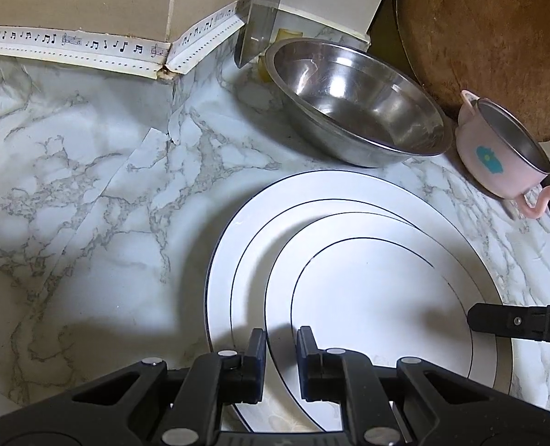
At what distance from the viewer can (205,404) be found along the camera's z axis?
0.068m

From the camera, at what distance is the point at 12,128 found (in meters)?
0.230

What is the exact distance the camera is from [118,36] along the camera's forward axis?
21.3 centimetres

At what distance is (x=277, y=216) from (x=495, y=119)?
350 millimetres

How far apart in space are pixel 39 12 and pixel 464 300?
15.83 inches

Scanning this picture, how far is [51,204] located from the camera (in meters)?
0.199

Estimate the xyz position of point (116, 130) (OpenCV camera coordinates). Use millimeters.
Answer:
(-128, -77, 253)

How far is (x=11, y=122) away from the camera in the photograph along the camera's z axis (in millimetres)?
233

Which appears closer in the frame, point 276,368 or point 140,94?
point 276,368

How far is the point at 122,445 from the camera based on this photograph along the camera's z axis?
0.165ft

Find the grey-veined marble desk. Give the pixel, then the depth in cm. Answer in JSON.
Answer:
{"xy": [55, 205], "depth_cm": 19.9}

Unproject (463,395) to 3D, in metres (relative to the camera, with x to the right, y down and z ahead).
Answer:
(0.049, 0.044, 0.071)

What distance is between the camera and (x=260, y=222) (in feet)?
0.628

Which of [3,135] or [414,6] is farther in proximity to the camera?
[414,6]

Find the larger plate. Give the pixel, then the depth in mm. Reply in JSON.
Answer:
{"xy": [240, 260], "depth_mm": 176}

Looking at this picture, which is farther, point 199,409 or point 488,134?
point 488,134

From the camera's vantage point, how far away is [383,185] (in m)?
0.232

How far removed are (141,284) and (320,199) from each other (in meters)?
0.120

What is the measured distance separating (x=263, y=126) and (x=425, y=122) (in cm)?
16.5
